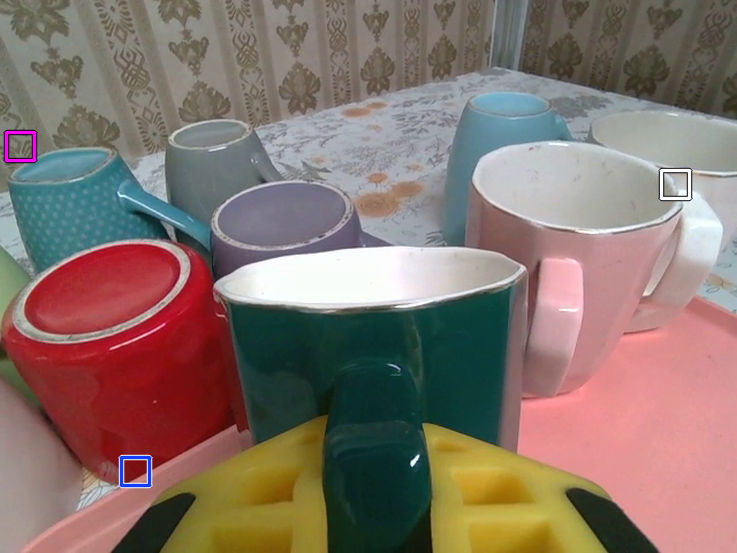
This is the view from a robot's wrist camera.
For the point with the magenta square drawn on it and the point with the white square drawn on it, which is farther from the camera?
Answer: point with the magenta square drawn on it
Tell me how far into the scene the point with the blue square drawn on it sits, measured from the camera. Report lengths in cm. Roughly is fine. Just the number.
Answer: 20
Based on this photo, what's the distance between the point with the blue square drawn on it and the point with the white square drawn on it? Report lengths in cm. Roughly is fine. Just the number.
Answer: 26
